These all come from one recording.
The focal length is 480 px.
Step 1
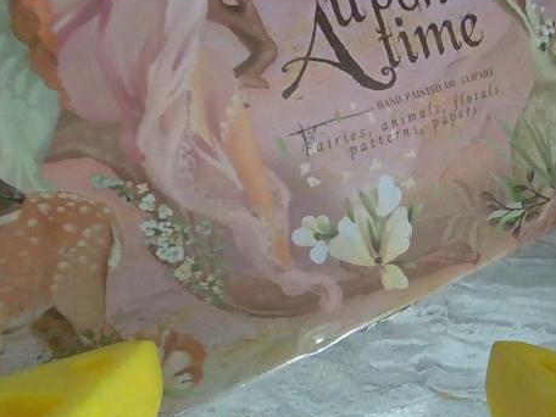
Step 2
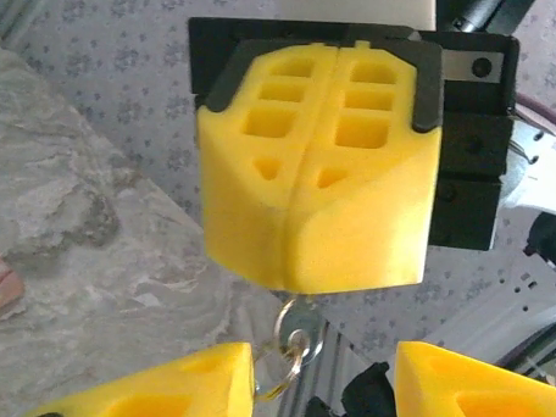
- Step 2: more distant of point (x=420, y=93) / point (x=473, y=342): Point (x=473, y=342).
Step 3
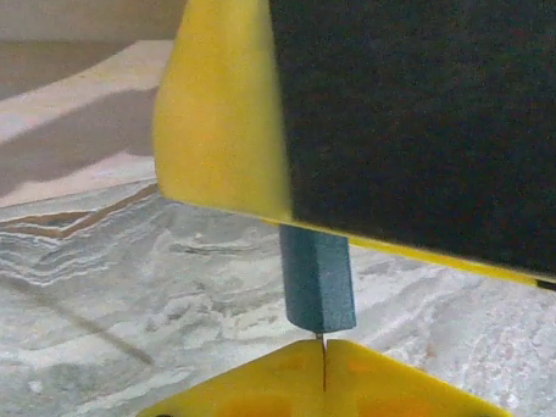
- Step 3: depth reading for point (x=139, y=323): 12.7 cm.
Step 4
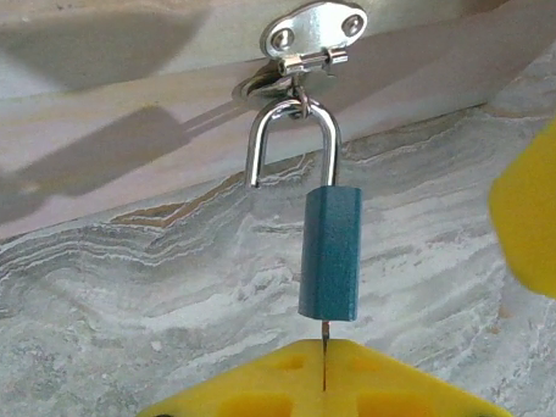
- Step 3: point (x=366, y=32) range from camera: 4.1 cm.
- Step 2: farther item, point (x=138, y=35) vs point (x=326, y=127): Point (x=138, y=35).
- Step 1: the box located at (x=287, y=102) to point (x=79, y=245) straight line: 6.2 cm.
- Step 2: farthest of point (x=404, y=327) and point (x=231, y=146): Point (x=404, y=327).
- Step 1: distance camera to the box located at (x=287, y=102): 12.9 cm.
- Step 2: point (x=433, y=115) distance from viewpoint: 9.2 cm.
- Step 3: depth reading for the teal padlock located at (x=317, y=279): 8.6 cm.
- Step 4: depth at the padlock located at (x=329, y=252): 8.8 cm.
